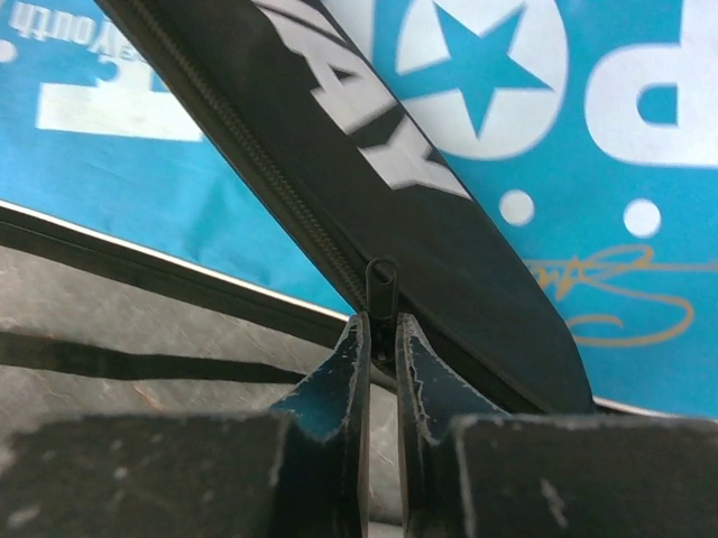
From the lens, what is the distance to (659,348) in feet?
0.808

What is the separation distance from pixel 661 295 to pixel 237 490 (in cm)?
27.2

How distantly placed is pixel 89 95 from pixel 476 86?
0.680 feet

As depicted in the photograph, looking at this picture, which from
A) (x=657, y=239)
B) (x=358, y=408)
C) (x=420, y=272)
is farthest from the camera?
(x=657, y=239)

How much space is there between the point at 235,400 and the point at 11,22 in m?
0.238

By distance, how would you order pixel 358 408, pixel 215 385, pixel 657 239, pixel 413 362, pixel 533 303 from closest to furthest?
pixel 358 408
pixel 413 362
pixel 533 303
pixel 657 239
pixel 215 385

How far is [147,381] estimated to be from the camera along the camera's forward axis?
0.990ft

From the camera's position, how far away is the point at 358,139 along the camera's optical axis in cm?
19.0

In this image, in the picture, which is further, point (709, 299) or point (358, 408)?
point (709, 299)

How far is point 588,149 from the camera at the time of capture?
0.823ft

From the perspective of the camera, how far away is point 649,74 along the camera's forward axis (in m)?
0.245

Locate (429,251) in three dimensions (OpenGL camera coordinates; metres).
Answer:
(0.028, 0.007, -0.188)

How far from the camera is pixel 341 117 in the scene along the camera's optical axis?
19.0 centimetres

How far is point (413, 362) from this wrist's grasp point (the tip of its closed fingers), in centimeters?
4.7

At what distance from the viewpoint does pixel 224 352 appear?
297 millimetres

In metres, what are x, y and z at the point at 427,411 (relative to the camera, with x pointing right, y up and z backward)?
(0.011, -0.023, -0.076)

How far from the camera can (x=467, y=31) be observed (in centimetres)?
25.9

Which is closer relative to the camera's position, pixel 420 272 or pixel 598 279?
pixel 420 272

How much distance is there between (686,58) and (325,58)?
19.1 cm

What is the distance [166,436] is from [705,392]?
293 millimetres

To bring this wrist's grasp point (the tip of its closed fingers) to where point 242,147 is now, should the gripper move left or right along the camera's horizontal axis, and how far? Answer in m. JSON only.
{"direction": "left", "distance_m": 0.046}

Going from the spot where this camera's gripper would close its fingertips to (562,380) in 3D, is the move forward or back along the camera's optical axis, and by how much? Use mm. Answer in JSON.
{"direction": "forward", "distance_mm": 59}

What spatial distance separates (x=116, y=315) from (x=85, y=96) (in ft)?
0.407

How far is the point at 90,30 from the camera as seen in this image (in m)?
0.269

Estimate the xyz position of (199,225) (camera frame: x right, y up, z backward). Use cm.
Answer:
(-8.5, 2.3, -26.7)

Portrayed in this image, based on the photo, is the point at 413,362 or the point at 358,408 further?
the point at 413,362

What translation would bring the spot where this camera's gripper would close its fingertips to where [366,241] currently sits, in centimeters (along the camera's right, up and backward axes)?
(-0.6, 2.7, -1.7)
